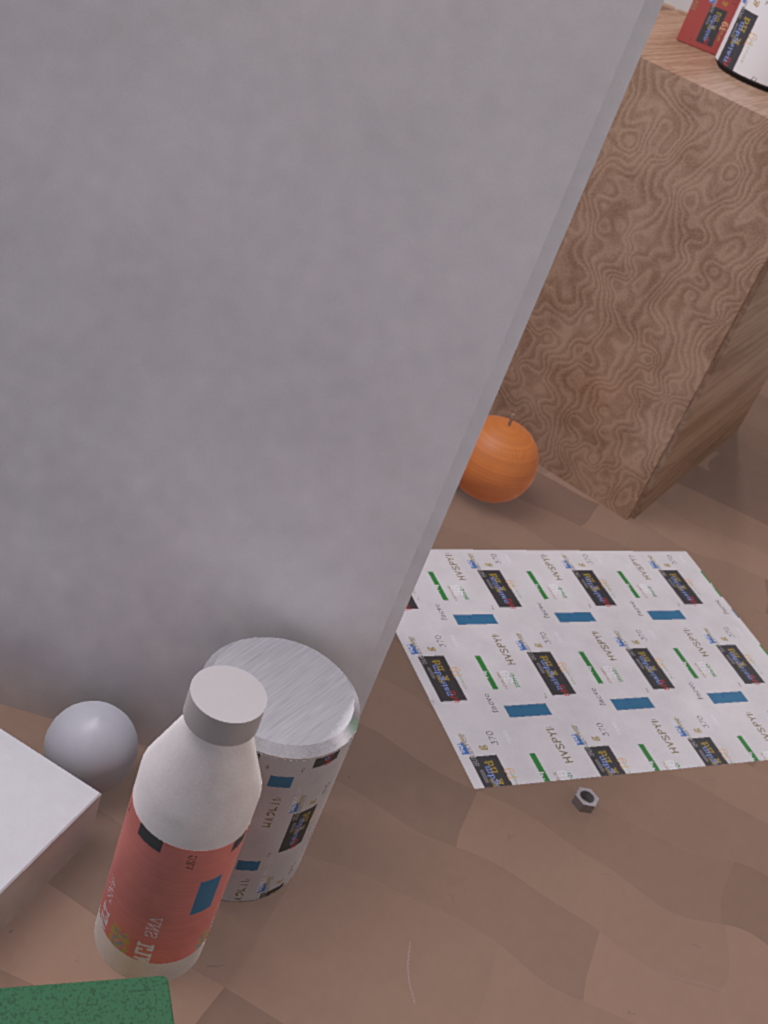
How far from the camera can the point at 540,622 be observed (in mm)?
817

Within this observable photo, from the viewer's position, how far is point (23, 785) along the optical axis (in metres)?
0.54

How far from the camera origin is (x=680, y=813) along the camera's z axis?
2.325 ft

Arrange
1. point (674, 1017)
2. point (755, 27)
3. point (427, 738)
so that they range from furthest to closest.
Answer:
point (755, 27) > point (427, 738) > point (674, 1017)

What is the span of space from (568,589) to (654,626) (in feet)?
0.22

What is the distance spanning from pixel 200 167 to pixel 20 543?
0.679ft

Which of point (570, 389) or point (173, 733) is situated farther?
point (570, 389)

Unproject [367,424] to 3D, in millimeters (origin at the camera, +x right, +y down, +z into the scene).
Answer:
(-7, -37, 504)

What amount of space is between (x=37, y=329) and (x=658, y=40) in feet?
2.05

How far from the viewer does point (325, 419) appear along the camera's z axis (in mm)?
504

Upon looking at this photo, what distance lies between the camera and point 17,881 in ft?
1.65

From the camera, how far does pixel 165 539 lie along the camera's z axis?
54.7 cm

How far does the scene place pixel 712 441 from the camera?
42.46 inches

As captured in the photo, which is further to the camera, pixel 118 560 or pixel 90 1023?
pixel 118 560

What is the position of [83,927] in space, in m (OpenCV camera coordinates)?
(-0.134, 0.186, 0.530)

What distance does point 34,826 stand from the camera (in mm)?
521

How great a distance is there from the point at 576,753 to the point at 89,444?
1.193ft
